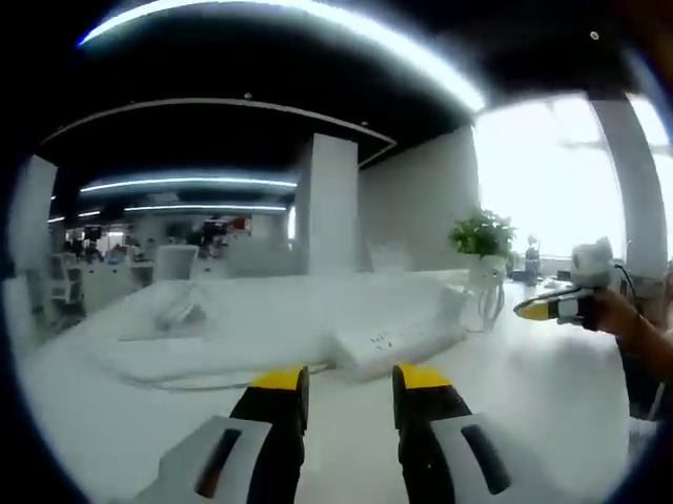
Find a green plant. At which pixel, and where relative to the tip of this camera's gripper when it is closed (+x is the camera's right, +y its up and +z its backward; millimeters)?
(484, 235), offset (603, 166, -705)

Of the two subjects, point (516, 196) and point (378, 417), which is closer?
point (378, 417)

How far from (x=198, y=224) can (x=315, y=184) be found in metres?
2.626

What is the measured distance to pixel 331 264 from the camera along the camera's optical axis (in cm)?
287.5

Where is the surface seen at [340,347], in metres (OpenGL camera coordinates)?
(-0.007, -0.096, -0.240)

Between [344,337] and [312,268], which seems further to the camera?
[312,268]

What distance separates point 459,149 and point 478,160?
12.07 inches

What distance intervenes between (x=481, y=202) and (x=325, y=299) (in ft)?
7.595

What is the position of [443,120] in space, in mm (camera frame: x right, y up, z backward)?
(1262, 1847, -2257)

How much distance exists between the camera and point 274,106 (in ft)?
7.351

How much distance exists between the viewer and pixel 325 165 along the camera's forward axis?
9.034 ft

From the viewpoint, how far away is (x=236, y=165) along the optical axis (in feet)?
11.411

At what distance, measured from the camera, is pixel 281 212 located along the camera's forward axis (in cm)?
434.0

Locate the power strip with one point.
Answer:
(406, 338)

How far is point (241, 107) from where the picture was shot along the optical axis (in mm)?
2155

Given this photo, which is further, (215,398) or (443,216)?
(443,216)

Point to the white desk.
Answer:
(547, 399)

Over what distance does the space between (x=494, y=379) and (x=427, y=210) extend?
9.194 ft

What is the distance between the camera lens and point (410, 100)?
204.6 centimetres

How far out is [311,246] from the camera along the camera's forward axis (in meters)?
2.730
